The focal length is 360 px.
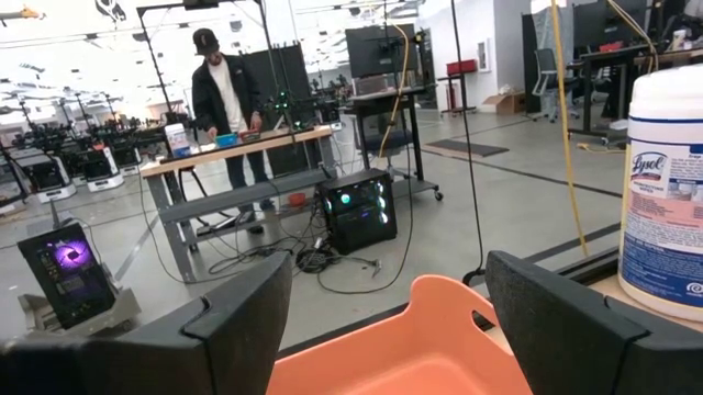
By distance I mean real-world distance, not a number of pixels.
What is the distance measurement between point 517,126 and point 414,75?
230.4cm

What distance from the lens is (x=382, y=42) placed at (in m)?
2.289

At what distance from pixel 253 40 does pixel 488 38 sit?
9.816 feet

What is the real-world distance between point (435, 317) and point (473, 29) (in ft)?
17.491

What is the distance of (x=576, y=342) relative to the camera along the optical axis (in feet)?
0.226

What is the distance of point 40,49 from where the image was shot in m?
3.783

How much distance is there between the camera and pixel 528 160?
2967mm

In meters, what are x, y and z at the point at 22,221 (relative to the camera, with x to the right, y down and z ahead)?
(-3.258, 0.195, 3.453)

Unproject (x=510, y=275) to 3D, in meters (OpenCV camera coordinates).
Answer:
(0.040, 0.019, 0.092)

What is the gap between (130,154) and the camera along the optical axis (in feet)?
14.117

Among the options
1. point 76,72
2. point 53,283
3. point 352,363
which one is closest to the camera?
point 352,363

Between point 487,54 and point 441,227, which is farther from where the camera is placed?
point 487,54

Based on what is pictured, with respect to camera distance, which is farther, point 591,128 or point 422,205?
point 591,128

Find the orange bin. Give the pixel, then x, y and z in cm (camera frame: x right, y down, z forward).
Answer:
(417,351), at (5.8, 13.7, 32.2)

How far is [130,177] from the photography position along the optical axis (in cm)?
449.2

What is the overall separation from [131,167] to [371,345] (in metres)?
4.974

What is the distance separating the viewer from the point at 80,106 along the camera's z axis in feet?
13.074

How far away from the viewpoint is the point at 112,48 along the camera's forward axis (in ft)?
12.903
